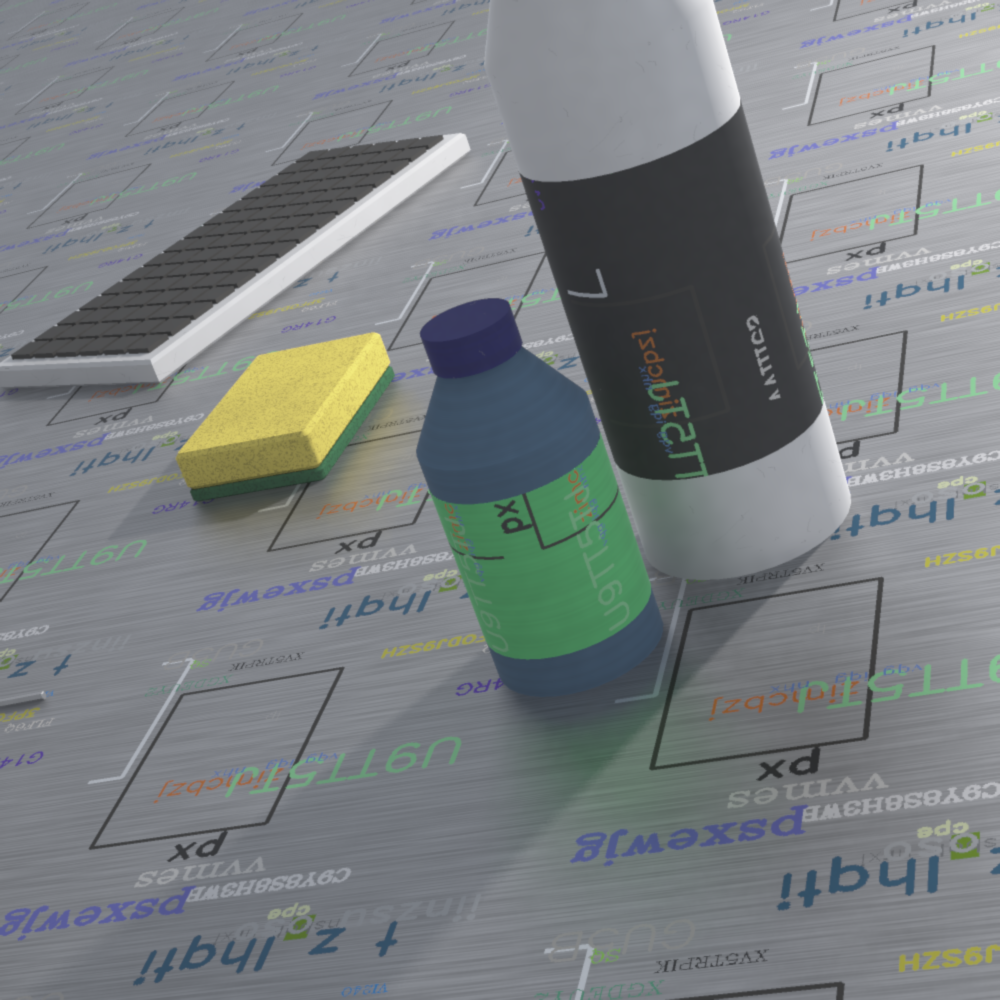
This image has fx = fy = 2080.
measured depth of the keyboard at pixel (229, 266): 117.6 cm
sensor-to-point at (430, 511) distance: 84.0 cm
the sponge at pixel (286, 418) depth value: 91.5 cm
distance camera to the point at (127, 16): 216.0 cm
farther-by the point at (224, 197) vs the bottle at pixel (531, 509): 73.3 cm
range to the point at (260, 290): 114.4 cm
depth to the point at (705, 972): 53.7 cm
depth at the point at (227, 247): 121.2 cm
